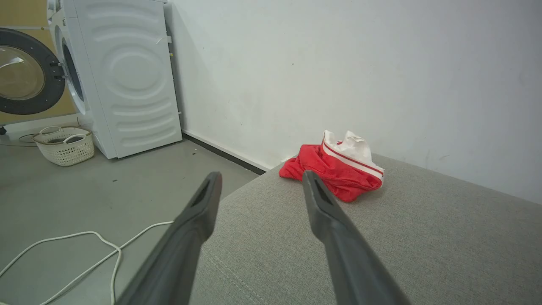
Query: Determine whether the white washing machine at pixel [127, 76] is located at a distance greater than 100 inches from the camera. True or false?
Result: False
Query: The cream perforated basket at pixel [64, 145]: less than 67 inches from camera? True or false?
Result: True
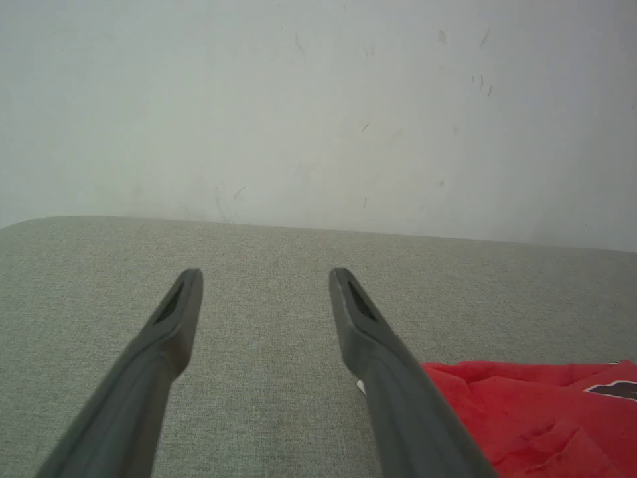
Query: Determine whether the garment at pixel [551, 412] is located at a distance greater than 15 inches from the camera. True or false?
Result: False
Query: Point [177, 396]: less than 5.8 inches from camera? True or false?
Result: False
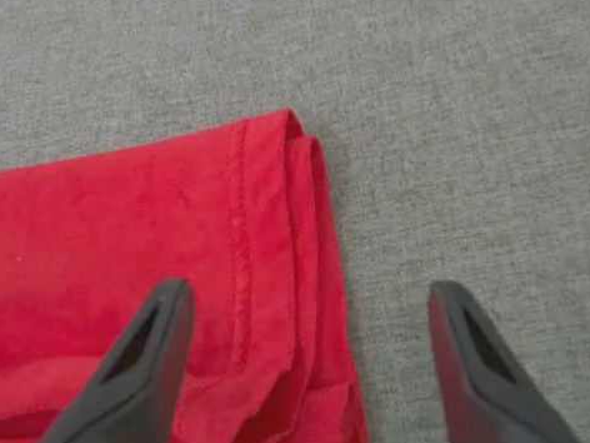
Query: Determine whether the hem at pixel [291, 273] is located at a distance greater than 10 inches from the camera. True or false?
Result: False
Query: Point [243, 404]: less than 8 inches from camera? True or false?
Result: True
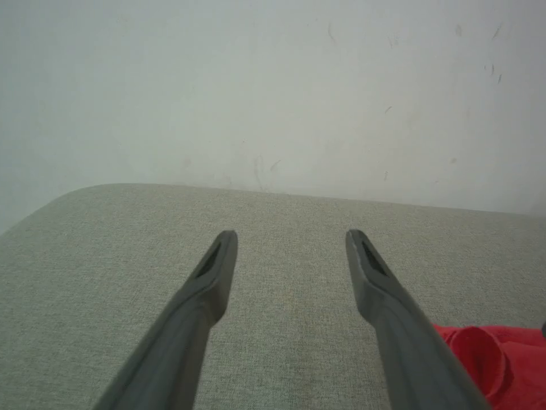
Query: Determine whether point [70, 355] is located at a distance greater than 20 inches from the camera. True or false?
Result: False
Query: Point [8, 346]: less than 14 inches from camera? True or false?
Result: True
